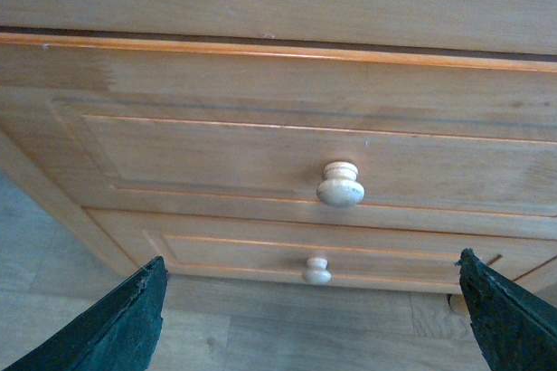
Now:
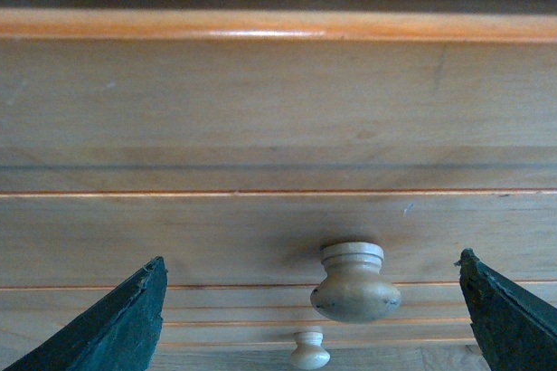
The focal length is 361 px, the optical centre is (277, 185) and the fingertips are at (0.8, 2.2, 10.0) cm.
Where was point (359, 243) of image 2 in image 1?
[343, 162]
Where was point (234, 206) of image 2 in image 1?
[281, 134]
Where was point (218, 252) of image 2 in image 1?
[268, 166]
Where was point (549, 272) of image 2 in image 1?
[465, 201]
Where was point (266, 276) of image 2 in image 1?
[291, 189]
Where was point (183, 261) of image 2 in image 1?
[248, 172]
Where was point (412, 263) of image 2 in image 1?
[378, 184]
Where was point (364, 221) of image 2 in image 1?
[346, 148]
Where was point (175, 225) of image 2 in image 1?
[249, 144]
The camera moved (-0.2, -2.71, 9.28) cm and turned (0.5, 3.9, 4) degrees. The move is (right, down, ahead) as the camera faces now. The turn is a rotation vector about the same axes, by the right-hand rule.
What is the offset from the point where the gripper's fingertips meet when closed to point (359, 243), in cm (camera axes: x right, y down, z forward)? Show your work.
Same point in image 1: (343, 162)
Lens distortion: small
Without the rotation = (343, 162) rotated by (-0.5, -3.9, -4) degrees = (316, 162)
Shift in y = 162 - 243 = -81 px
Pixels from centre = 162 - 185 = -23 px
Depth = (focal length × move down - pixels from centre × move ahead) / shift = (361 × (-2.71) - (-23) × 9.28) / (-81) = (-978.31 - (-213.44)) / (-81) = -764.87 / (-81) = 9.4 cm
Right of the camera = (x - centre x) × depth / focal length = (359 - 277) × 9.4 / 361 = 2.1 cm
Down from the camera = (y - centre y) × depth / focal length = (243 - 185) × 9.4 / 361 = 1.5 cm
From the fingertips = (right, down, depth) - fingertips = (2.1, 1.5, 9.4) - (0.8, 2.2, 10.0) = (1.3, -0.7, -0.6) cm
If I closed now, would that point be between the fingertips? yes
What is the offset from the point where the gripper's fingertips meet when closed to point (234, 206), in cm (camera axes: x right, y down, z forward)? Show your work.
Same point in image 1: (281, 134)
Lens distortion: small
Without the rotation = (281, 134) rotated by (-0.5, -3.9, -4) degrees = (253, 138)
Shift in y = 138 - 206 = -68 px
Pixels from centre = 138 - 185 = -47 px
Depth = (focal length × move down - pixels from centre × move ahead) / shift = (361 × (-2.71) - (-47) × 9.28) / (-68) = (-978.31 - (-436.16)) / (-68) = -542.15 / (-68) = 8.0 cm
Right of the camera = (x - centre x) × depth / focal length = (234 - 277) × 8.0 / 361 = -1.0 cm
Down from the camera = (y - centre y) × depth / focal length = (206 - 185) × 8.0 / 361 = 0.5 cm
From the fingertips = (right, down, depth) - fingertips = (-1.0, 0.5, 8.0) - (0.8, 2.2, 10.0) = (-1.8, -1.7, -2.0) cm
If I closed now, would that point be between the fingertips? no
